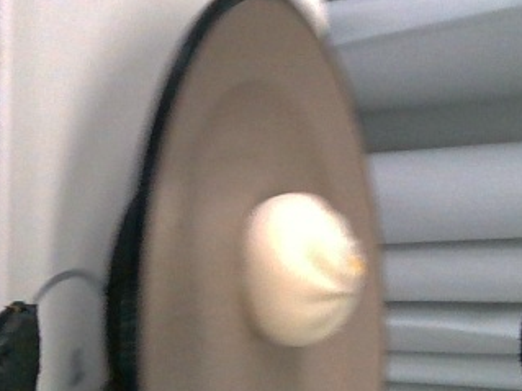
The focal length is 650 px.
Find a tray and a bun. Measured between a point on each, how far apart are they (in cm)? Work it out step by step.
Tray: at (100, 22), depth ≈ 22.1 cm
Bun: at (303, 269), depth ≈ 23.4 cm
Gap in the image plane ≈ 11.1 cm
Depth gap = 23.4 - 22.1 = 1.3 cm
Straight-line distance = √(gap in the image plane² + depth gap²) = √(11.1² + 1.3²) = 11.2 cm
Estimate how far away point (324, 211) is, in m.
0.253
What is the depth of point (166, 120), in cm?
16.2
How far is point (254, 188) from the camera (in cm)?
25.6
